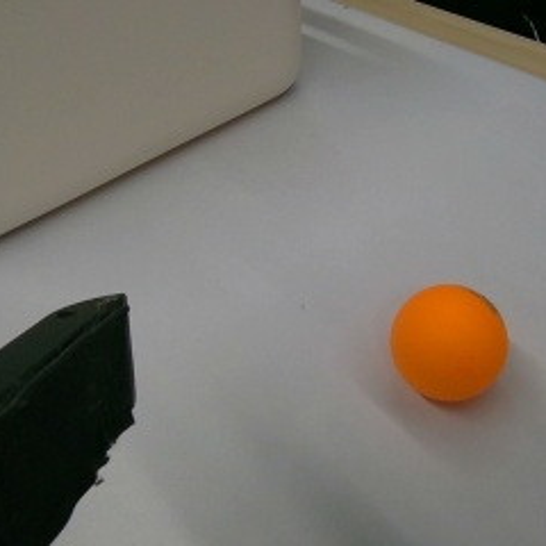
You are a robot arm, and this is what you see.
The true width of the orange ball is 0.038m.
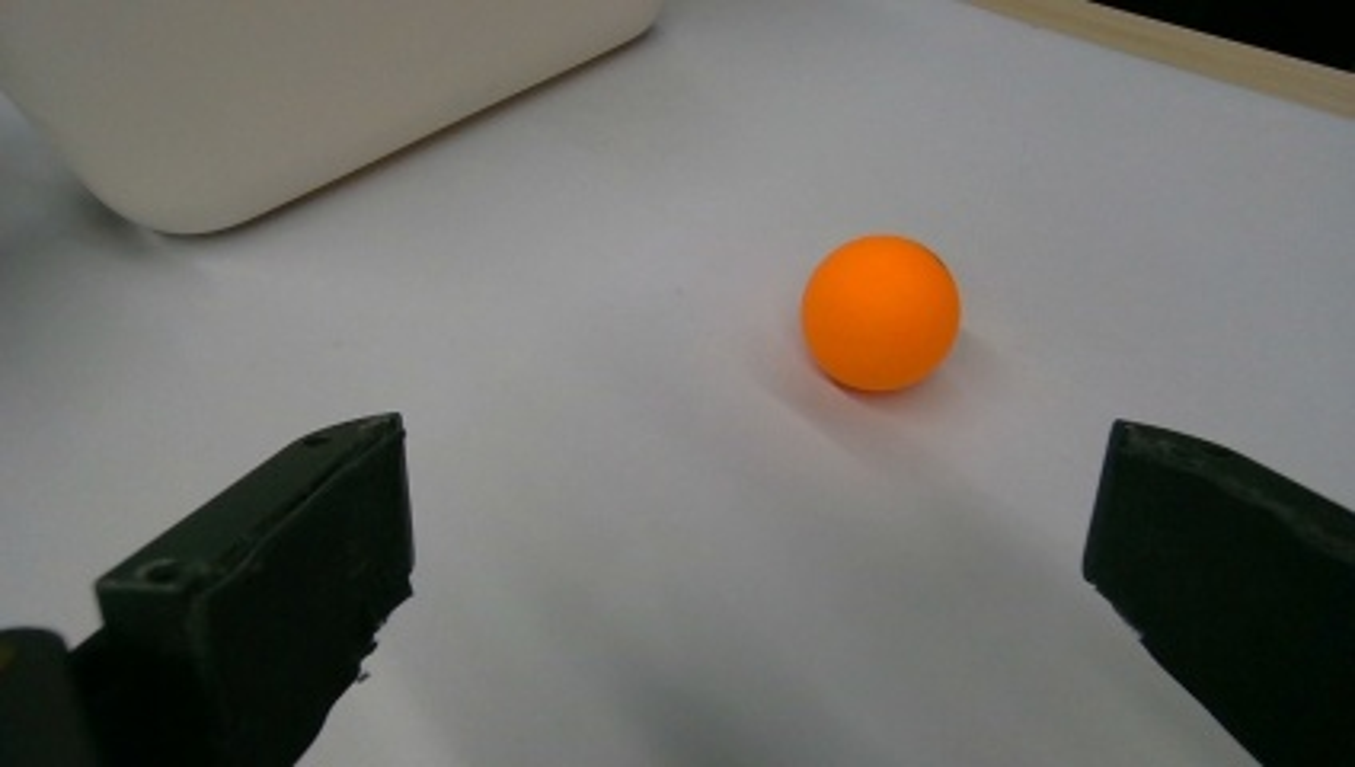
The true width of the orange ping-pong ball is 0.038m.
